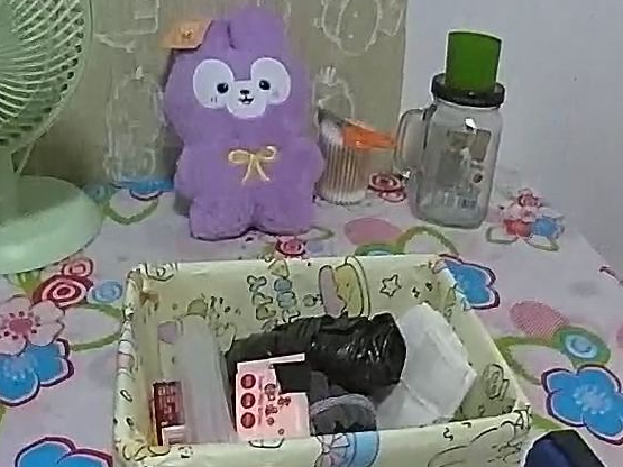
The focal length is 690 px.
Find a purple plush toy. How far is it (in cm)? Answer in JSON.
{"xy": [239, 139], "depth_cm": 61.7}
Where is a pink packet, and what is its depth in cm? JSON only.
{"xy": [267, 403], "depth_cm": 35.9}
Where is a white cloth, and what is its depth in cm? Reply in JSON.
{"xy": [432, 369], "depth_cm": 35.7}
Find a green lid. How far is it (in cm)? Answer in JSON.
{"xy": [473, 62], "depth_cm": 59.7}
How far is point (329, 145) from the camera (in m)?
0.683
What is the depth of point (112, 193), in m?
0.724
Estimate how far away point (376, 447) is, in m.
0.287
